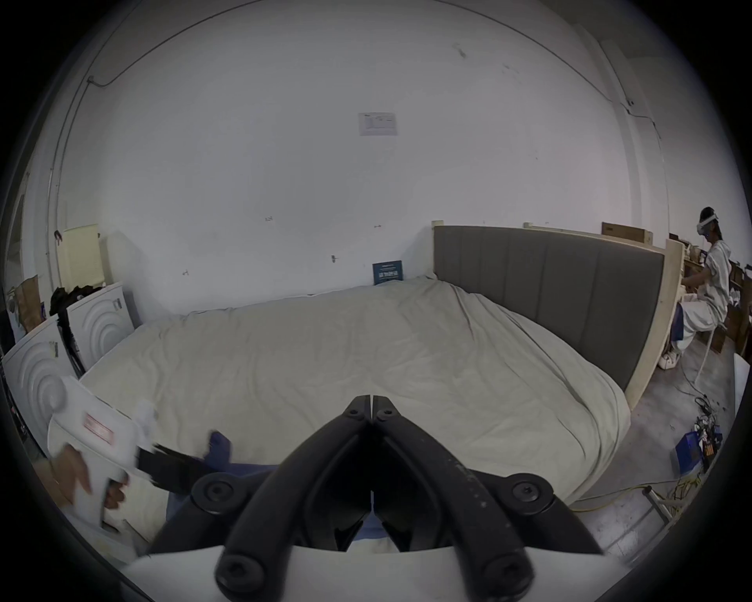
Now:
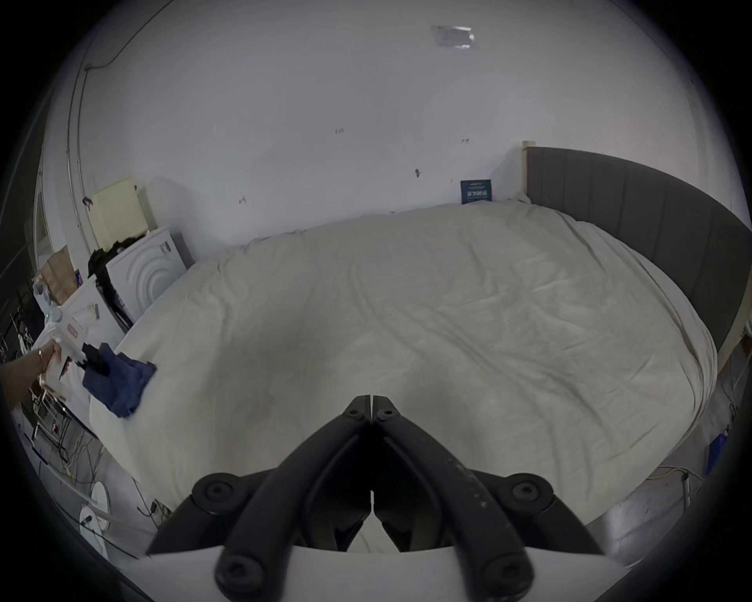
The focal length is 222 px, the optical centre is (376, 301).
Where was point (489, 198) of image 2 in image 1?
[400, 277]
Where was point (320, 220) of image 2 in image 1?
[250, 299]
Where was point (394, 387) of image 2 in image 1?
[255, 442]
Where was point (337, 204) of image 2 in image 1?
[263, 286]
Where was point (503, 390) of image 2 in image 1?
hidden
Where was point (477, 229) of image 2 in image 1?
[368, 314]
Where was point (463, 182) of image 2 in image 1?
[375, 265]
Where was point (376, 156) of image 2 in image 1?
[298, 243]
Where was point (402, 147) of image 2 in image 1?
[320, 235]
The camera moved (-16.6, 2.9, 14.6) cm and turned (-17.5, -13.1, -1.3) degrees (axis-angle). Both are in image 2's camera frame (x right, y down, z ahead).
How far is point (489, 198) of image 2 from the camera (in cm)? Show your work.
Match in image 1: (400, 277)
Lens distortion: too large to triangulate
Depth by eye: about 102.3 cm
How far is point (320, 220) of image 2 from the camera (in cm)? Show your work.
Match in image 1: (250, 299)
Lens distortion: too large to triangulate
Depth by eye: about 113.2 cm
